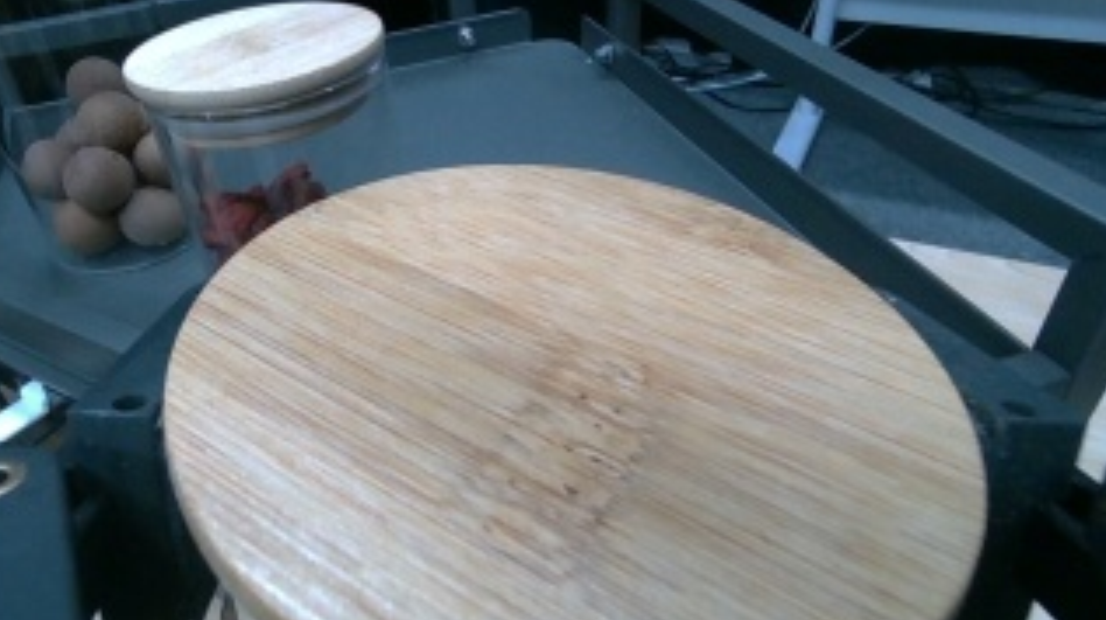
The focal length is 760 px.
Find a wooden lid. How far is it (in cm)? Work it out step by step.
Location: (239, 61)
Edge pixels: (129, 82), (383, 31)
Span in the image = sqrt((383 - 129)**2 + (82 - 31)**2) = 259 px
Real span ~ 6.3 cm
Distance = focal length * real span / span in the image = 760 * 6.3 / 259 = 18.5 cm
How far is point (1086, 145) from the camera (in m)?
1.613
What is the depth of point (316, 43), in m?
0.192
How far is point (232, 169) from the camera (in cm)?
18.7
